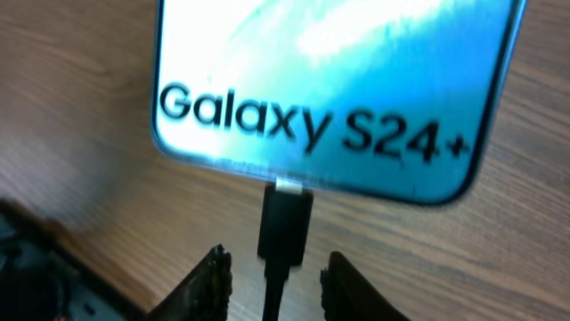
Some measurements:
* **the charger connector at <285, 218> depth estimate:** 0.073m
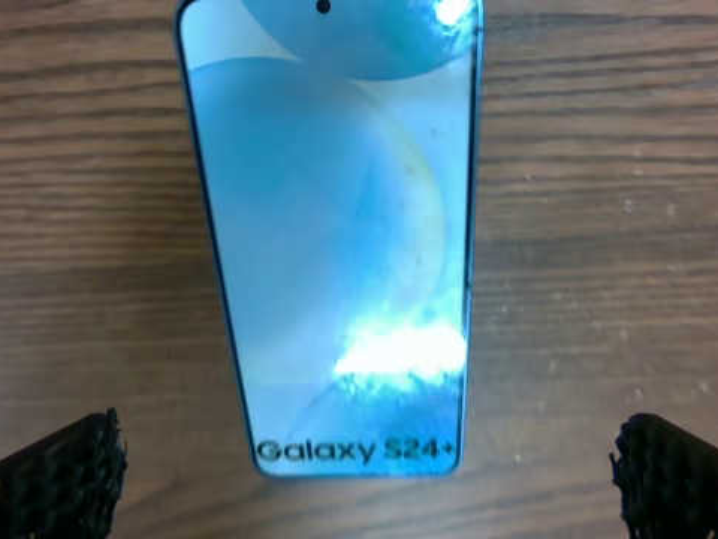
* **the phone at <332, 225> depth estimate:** 0.136m
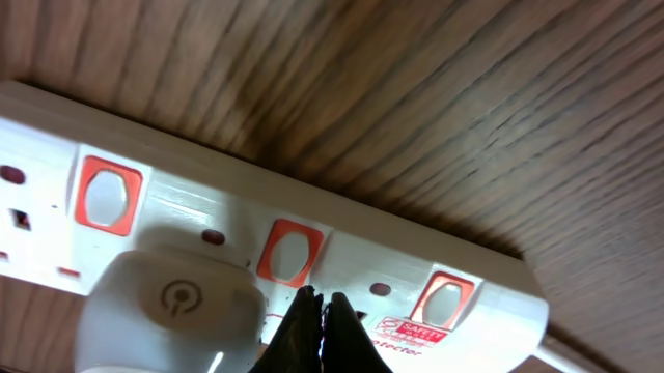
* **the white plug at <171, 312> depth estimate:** 0.077m
